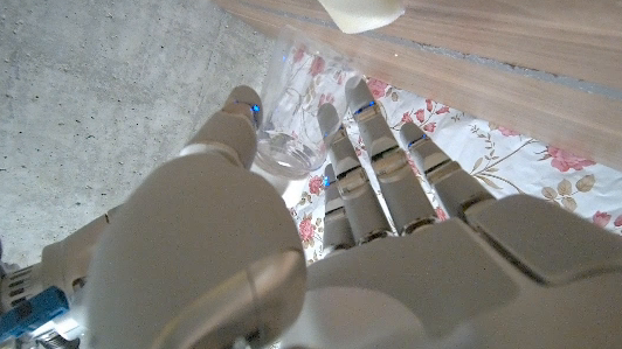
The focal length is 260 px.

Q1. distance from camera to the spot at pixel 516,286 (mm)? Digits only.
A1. 52

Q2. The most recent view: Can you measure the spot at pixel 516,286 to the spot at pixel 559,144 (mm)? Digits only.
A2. 438

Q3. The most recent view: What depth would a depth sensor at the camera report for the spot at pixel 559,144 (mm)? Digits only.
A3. 354

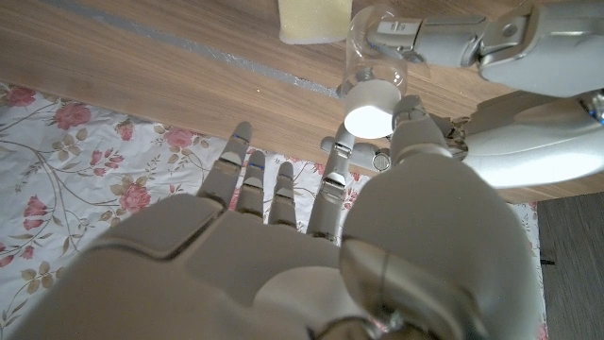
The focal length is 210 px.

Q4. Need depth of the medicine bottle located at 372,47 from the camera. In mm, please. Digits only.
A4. 145

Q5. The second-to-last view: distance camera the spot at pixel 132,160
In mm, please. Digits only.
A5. 769

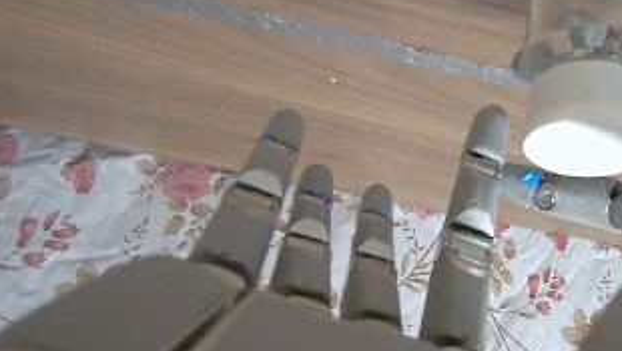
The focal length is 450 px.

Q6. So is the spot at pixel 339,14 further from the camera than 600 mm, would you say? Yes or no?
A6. No

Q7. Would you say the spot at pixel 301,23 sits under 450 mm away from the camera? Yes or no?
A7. Yes

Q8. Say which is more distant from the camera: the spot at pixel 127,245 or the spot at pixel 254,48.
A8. spot at pixel 127,245

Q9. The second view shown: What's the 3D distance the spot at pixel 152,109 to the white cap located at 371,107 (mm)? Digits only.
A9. 484

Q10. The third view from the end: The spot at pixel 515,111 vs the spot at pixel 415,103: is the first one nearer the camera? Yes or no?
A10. Yes

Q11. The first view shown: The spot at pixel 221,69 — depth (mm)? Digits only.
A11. 805

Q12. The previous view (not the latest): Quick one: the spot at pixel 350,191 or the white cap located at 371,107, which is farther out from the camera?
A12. spot at pixel 350,191

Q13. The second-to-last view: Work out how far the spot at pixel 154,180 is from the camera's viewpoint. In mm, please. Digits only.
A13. 475

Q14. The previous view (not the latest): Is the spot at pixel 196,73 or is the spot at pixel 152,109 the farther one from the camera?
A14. spot at pixel 152,109

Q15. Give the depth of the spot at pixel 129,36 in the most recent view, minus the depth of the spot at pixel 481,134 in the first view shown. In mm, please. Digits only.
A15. -69

